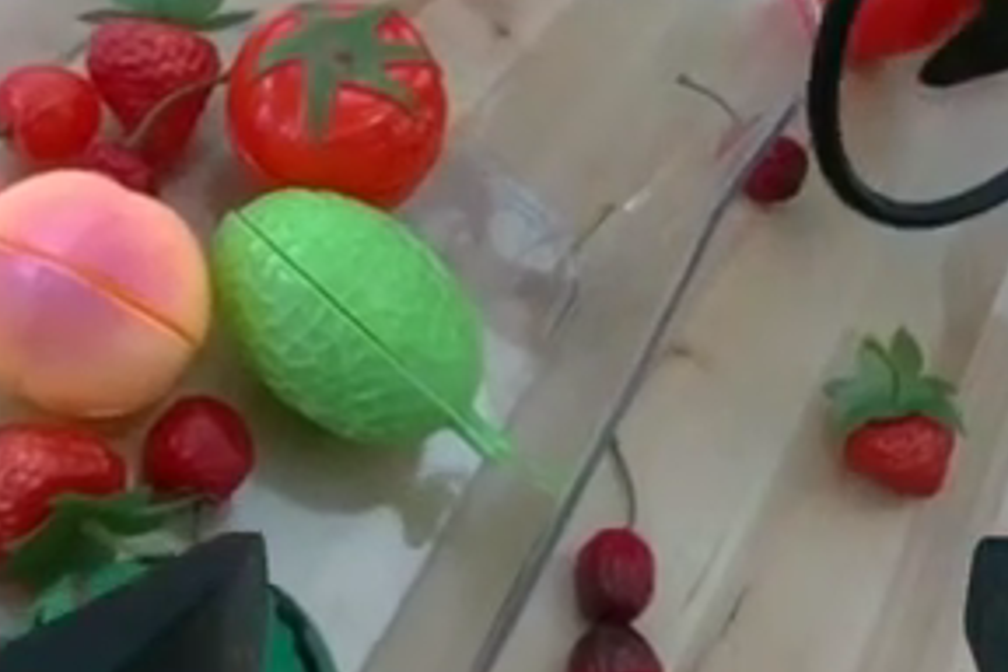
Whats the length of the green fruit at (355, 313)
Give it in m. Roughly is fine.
0.08
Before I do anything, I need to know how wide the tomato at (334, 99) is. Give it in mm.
52
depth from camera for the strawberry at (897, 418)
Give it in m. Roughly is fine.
0.32
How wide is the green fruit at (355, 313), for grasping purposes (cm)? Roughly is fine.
5
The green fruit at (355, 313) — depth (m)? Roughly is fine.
0.24
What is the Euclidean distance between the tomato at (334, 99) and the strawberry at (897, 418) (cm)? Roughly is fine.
18
